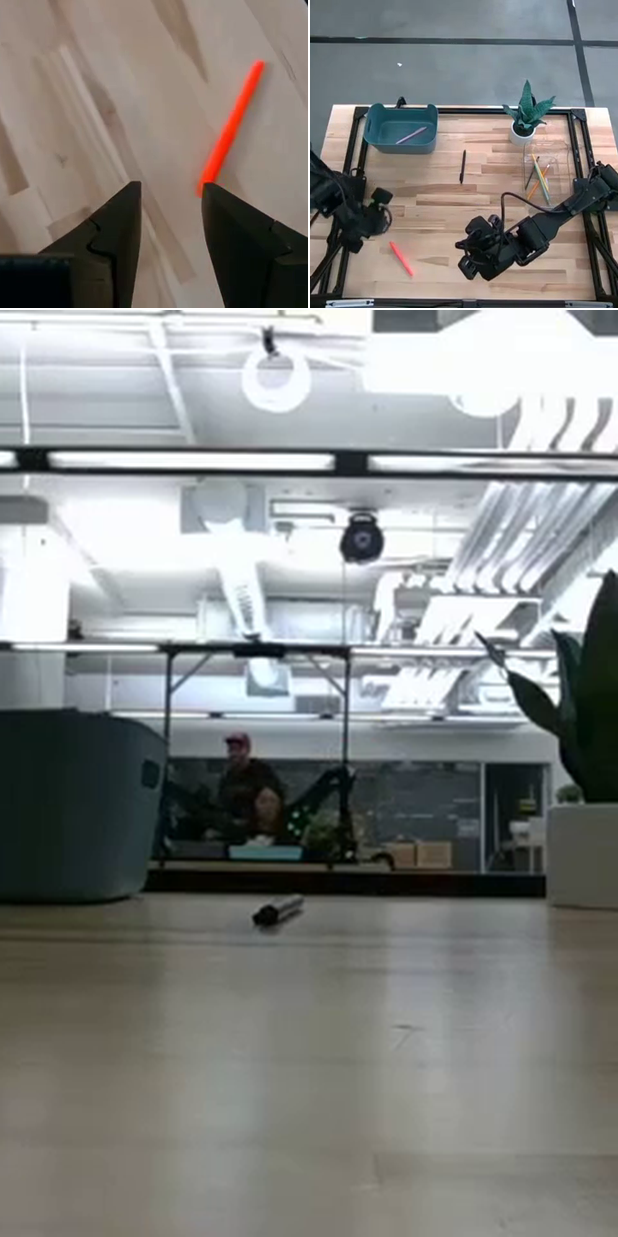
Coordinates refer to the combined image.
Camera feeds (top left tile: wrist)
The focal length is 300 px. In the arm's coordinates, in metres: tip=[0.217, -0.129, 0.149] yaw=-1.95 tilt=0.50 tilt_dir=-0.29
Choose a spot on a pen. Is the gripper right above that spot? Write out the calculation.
Pen: pixel (230, 129)
Spot straight below the gripper: (170, 193)
Offset right in the picture ≈ 0.054 m
Offset up in the picture ≈ 0.057 m
Picture right, in the arm's axes = (cos(yaw), sin(yaw)) = (cos(-1.95), sin(-1.95)) = (-0.370, -0.929)
Picture up, in the arm's axes = (-sin(yaw), cos(yaw)) = (0.929, -0.370)
Move = offset right × picture right + offset up × picture up = 0.054 × (-0.370, -0.929) + 0.057 × (0.929, -0.370) = (0.033, -0.071) m
New position = tip + move = (0.217, -0.129) + (0.033, -0.071) = (0.250, -0.200) m
Length of the move = √(0.033² + (-0.071)²) = 0.078 m
Lined up (within 0.02 m)? 0.078 ≥ 0.02, so no
